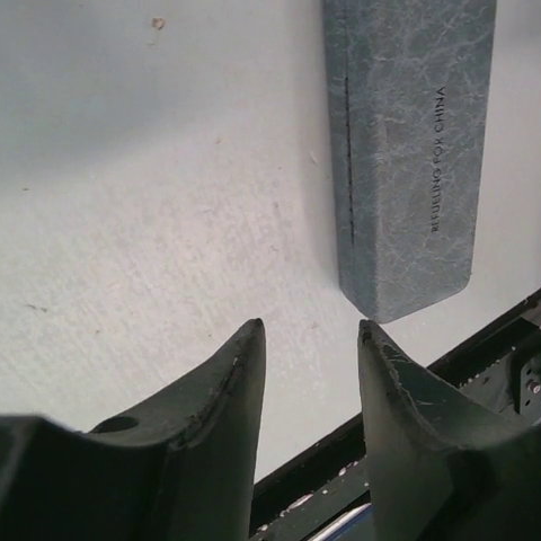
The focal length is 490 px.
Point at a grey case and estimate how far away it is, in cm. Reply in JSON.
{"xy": [407, 45], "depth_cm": 18.5}
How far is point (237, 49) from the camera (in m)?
0.19
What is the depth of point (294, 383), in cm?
27.8
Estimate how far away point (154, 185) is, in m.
0.19
